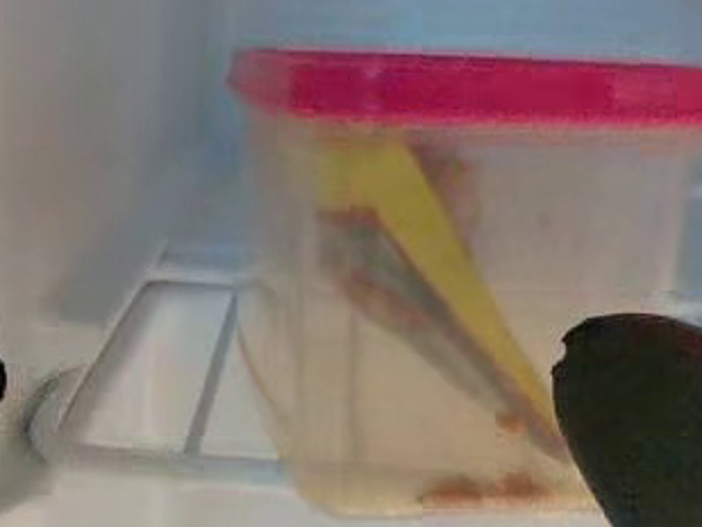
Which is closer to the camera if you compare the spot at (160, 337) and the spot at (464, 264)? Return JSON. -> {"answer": "spot at (464, 264)"}
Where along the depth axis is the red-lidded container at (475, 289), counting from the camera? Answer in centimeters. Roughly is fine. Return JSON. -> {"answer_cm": 14}
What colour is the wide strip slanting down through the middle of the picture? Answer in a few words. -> Yellow
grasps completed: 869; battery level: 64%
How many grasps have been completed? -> 869 grasps have been completed.
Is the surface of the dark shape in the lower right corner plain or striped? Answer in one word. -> Plain
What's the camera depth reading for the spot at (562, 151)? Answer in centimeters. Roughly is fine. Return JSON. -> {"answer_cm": 13}
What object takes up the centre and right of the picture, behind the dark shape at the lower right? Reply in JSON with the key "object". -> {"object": "plastic container with a lid"}
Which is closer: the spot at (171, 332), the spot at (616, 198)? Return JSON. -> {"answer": "spot at (616, 198)"}
